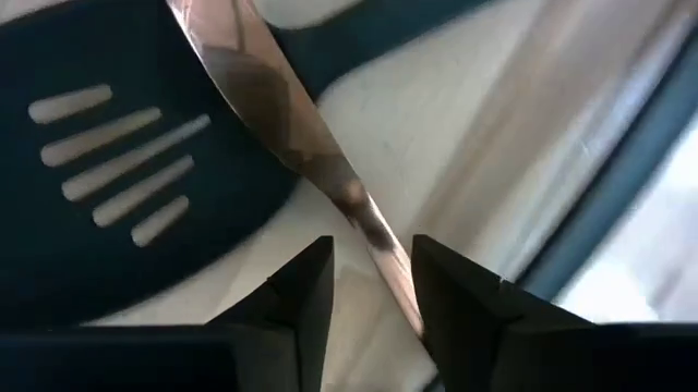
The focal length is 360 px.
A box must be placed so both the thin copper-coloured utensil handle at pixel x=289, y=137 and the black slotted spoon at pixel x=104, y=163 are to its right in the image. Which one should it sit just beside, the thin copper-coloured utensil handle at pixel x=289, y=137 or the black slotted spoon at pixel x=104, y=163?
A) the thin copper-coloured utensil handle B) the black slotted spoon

B

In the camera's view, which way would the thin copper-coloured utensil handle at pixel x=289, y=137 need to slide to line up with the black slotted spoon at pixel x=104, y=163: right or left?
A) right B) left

B

